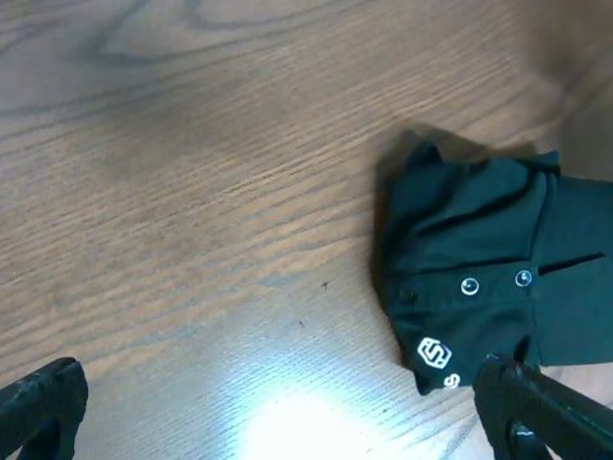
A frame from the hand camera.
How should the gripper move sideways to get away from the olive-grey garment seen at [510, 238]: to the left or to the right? Left.
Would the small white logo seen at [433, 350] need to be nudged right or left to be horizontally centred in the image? Left.
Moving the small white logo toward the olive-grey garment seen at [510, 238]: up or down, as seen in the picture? Up.
